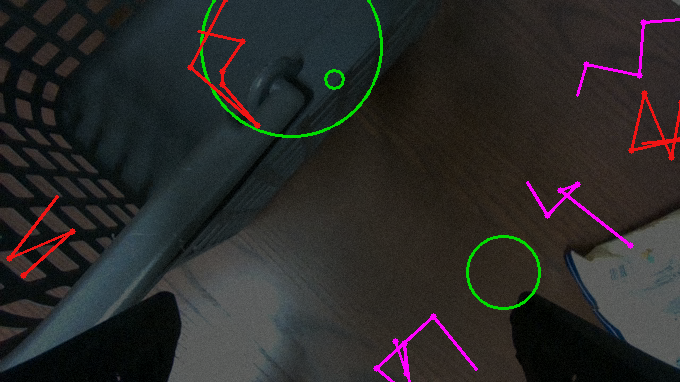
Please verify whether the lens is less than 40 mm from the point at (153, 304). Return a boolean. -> false
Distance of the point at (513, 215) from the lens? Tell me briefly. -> About 377 mm.
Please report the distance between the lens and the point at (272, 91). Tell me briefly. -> It's roughly 148 mm from the lens.
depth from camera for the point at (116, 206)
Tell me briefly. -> I'd say 338 mm.
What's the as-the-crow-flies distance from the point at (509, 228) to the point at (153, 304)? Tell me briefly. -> Around 370 mm, point to point.
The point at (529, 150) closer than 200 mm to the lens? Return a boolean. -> false
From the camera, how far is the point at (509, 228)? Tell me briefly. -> Depth: 376 mm.
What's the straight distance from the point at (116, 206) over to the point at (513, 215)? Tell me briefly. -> Around 414 mm.
